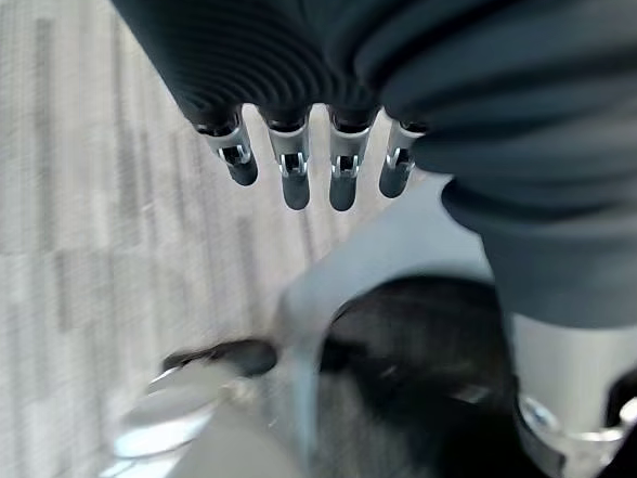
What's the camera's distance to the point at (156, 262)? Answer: 67.5 cm.
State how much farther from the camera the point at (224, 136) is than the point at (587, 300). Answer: 6.6 cm.
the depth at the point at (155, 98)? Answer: 76.3 cm.
